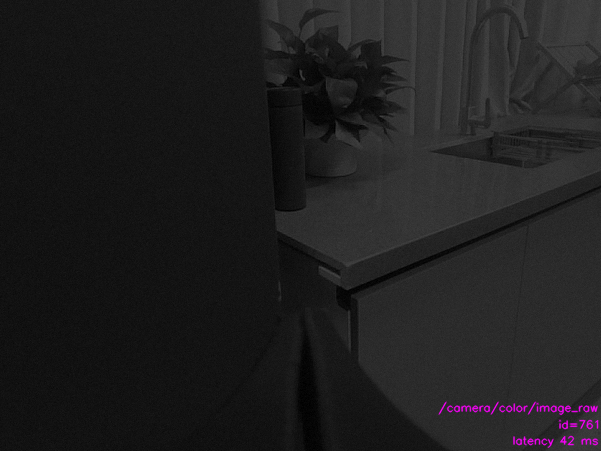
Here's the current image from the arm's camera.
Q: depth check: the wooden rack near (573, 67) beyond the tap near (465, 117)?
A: Yes
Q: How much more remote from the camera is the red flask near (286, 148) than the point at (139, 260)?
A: Approx. 489 millimetres
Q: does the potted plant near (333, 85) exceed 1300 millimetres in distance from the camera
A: No
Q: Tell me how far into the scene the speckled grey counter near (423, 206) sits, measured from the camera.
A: Approx. 916 millimetres
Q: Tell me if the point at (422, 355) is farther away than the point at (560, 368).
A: No
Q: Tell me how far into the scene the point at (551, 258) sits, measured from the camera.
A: Approx. 1059 millimetres
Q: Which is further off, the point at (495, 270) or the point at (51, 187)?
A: The point at (495, 270)
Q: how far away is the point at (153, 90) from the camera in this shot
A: Approx. 361 millimetres
